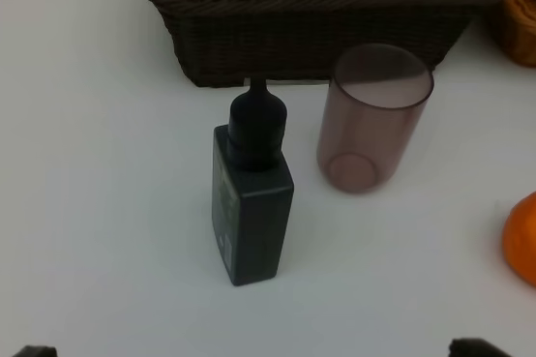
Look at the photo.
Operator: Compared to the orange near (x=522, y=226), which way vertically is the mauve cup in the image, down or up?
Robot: up
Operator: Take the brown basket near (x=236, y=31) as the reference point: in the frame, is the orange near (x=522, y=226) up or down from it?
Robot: down
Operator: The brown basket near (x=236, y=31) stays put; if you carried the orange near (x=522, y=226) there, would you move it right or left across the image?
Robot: left
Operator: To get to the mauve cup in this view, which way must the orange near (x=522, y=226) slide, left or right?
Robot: left
